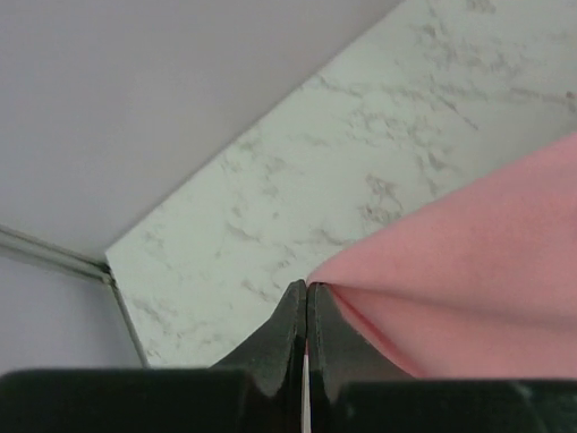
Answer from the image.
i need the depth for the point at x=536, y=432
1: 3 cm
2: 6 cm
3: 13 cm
1: 3 cm
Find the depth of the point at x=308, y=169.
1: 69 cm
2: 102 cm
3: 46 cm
1: 69 cm
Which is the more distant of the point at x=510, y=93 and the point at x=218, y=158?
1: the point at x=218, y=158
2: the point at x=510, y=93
1: the point at x=218, y=158
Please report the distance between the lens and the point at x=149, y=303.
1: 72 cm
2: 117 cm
1: 72 cm
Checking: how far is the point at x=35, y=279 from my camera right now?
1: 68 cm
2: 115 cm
1: 68 cm
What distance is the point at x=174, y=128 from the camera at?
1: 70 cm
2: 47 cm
1: 70 cm
